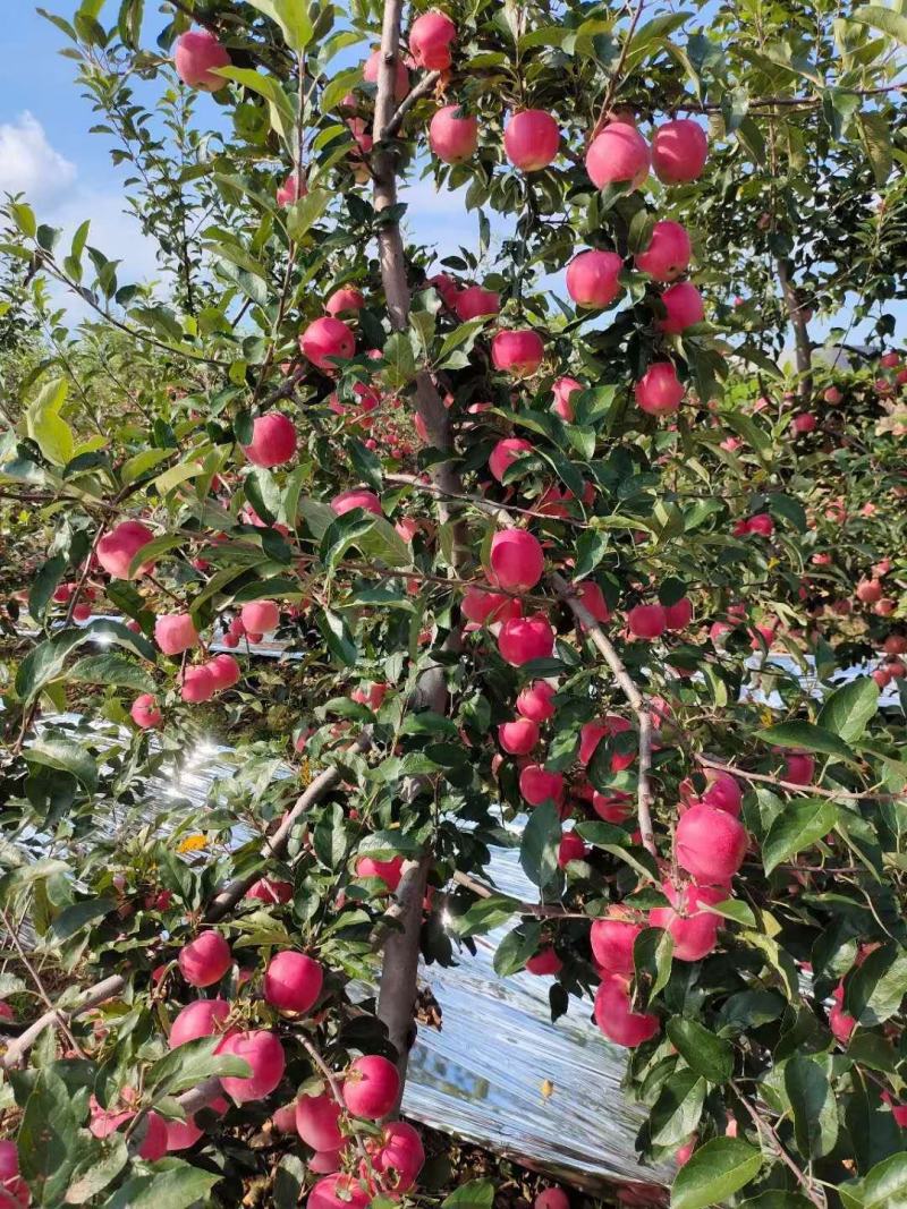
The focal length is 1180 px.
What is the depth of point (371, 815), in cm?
146.9
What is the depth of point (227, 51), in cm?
160.7
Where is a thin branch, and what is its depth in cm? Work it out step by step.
Pixel: (629, 696)
Edges: (557, 575), (655, 858)
Size in pixels = sqrt((655 - 557)^2 + (858 - 575)^2) = 299 px
Actual size ≈ 30.1 cm
Distance = focal length * actual size / size in pixels = 1180 * 30.1 / 299 = 118.8 cm
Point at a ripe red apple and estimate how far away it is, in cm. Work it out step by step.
Pixel: (689, 919)
Edges: (685, 886), (694, 960)
Size in pixels = sqrt((694 - 685)^2 + (960 - 886)^2) = 75 px
Actual size ≈ 7.0 cm
Distance = focal length * actual size / size in pixels = 1180 * 7.0 / 75 = 110.1 cm
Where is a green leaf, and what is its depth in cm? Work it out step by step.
Pixel: (49, 1138)
Edges: (48, 1205), (50, 1066)
Size in pixels = sqrt((50 - 48)^2 + (1205 - 1066)^2) = 139 px
Actual size ≈ 10.9 cm
Distance = focal length * actual size / size in pixels = 1180 * 10.9 / 139 = 92.5 cm
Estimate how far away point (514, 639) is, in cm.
142.0
